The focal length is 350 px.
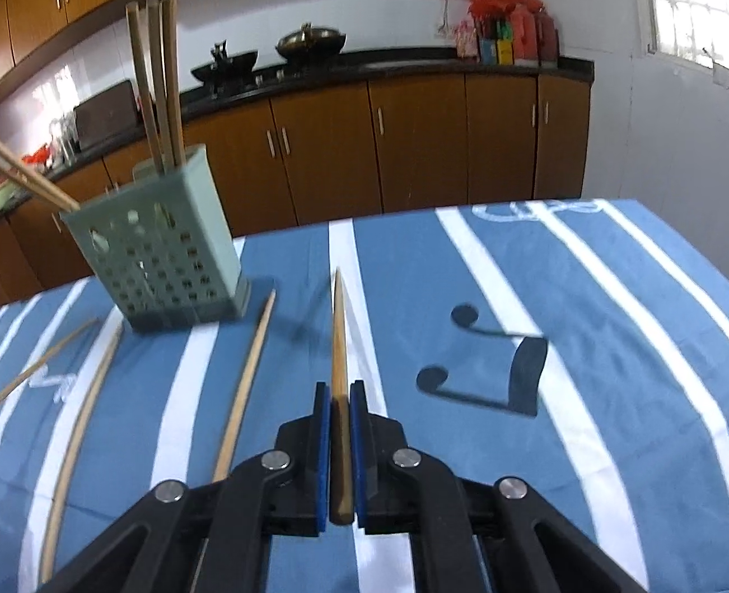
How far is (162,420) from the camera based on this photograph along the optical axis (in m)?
0.209

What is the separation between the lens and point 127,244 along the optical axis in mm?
227

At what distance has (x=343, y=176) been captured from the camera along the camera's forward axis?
138.1cm

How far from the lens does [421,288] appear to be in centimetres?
30.0

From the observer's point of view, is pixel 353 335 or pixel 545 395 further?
pixel 353 335

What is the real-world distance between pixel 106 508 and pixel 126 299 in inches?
7.43

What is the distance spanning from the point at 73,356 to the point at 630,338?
542 millimetres

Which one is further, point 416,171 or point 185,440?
point 416,171

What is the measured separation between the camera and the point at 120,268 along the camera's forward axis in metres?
0.241

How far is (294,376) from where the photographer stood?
23.6 cm

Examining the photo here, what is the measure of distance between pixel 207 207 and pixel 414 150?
4.233 feet

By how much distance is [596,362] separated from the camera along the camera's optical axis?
8.37 inches

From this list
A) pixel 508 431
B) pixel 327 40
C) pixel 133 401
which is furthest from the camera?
pixel 327 40

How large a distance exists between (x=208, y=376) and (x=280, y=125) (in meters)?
1.216

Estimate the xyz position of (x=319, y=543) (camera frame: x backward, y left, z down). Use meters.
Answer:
(-0.144, 0.021, 0.128)

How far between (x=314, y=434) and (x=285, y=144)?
135.8 centimetres

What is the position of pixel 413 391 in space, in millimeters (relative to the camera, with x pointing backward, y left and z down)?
(-218, -33, 62)

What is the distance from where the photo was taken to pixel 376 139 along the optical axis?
4.288ft

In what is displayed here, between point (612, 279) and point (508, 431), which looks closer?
point (508, 431)

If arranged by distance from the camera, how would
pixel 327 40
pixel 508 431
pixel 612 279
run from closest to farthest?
pixel 508 431 → pixel 612 279 → pixel 327 40

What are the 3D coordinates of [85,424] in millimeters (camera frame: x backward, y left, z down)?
(-201, 230, 105)

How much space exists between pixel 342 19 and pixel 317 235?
1695 millimetres

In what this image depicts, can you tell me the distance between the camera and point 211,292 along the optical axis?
27.4 cm
